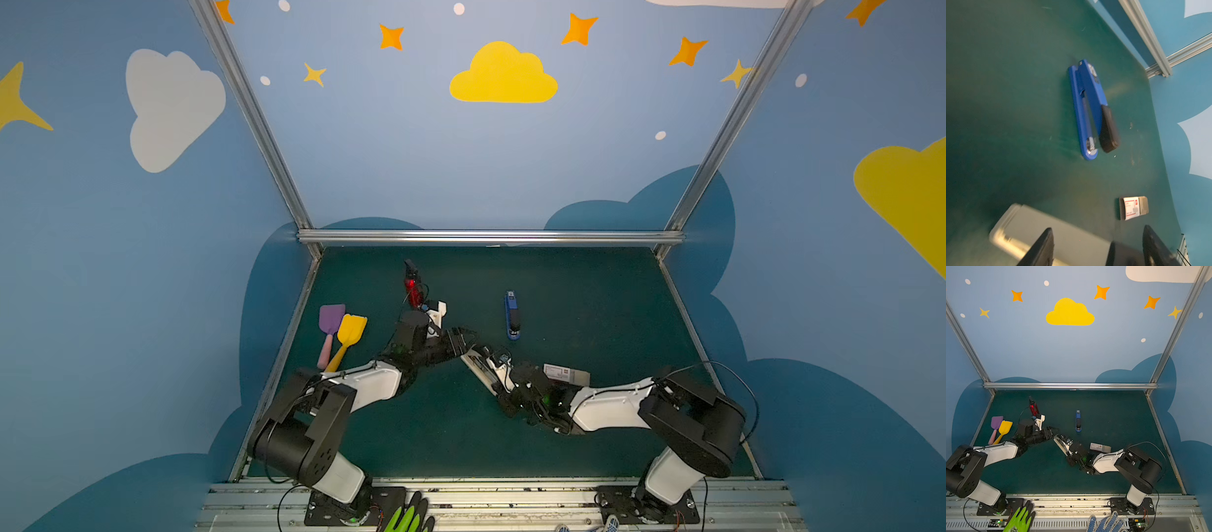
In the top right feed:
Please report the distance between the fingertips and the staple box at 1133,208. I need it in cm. 24.5
